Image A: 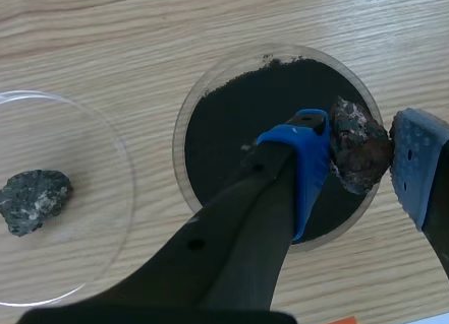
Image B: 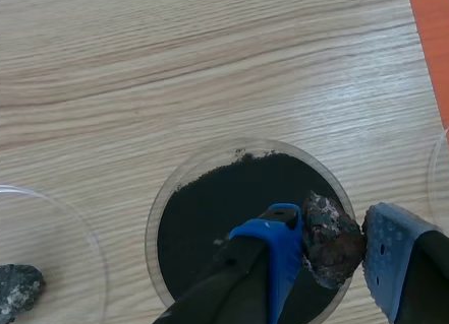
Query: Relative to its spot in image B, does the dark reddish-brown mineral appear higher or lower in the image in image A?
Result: higher
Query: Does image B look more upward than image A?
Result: yes
